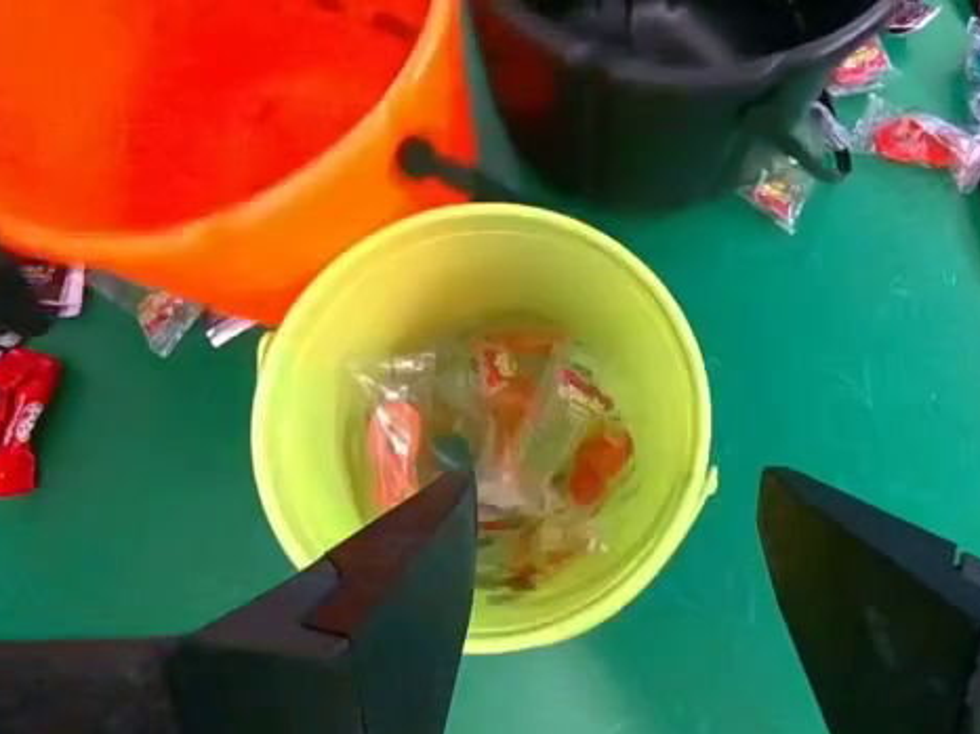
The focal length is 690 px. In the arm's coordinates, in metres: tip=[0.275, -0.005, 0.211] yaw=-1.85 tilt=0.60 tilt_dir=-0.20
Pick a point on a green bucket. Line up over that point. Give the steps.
Green bucket: at (480, 423)
Going straight down, the gripper lands at: (611, 532)
Error right in the image ≈ -0.054 m
Error up in the image ≈ 0.042 m
Image right, in the arm's axes = (cos(yaw), sin(yaw)) = (cos(-1.85), sin(-1.85)) = (-0.276, -0.961)
Image up, in the arm's axes = (-sin(yaw), cos(yaw)) = (0.961, -0.276)
Move = error right × image right + error up × image up = -0.054 × (-0.276, -0.961) + 0.042 × (0.961, -0.276) = (0.055, 0.040) m
New position = tip + move = (0.275, -0.005) + (0.055, 0.040) = (0.330, 0.035) m
Length of the move = √(0.055² + 0.040²) = 0.068 m
Lined up before moving (within 0.02 m)? 0.068 ≥ 0.02, so no
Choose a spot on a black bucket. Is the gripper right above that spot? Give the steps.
Black bucket: at (680, 87)
Going straight down, the gripper lands at: (611, 532)
Error right in the image ≈ 0.022 m
Error up in the image ≈ 0.137 m
Image right, in the arm's axes = (cos(yaw), sin(yaw)) = (cos(-1.85), sin(-1.85)) = (-0.276, -0.961)
Image up, in the arm's axes = (-sin(yaw), cos(yaw)) = (0.961, -0.276)
Move = error right × image right + error up × image up = 0.022 × (-0.276, -0.961) + 0.137 × (0.961, -0.276) = (0.126, -0.059) m
New position = tip + move = (0.275, -0.005) + (0.126, -0.059) = (0.401, -0.064) m
Length of the move = √(0.126² + (-0.059)²) = 0.139 m
Lined up (within 0.02 m)? 0.139 ≥ 0.02, so no
